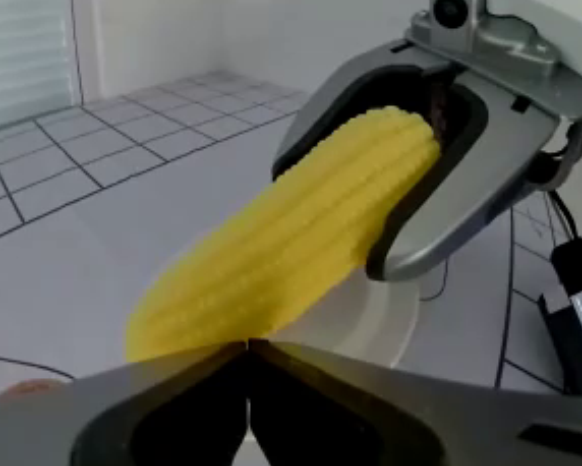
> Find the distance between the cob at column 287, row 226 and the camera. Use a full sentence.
The distance between the lens and the cob at column 287, row 226 is 98 mm.
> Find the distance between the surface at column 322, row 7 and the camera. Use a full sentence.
The distance between the lens and the surface at column 322, row 7 is 407 mm.
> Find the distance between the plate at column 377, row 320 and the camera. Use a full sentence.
The distance between the lens and the plate at column 377, row 320 is 173 mm.
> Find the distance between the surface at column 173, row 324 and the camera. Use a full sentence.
The distance between the lens and the surface at column 173, row 324 is 92 mm.
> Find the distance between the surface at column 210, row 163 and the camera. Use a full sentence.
The distance between the lens and the surface at column 210, row 163 is 273 mm.
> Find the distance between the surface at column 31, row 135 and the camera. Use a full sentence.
The distance between the lens and the surface at column 31, row 135 is 263 mm.
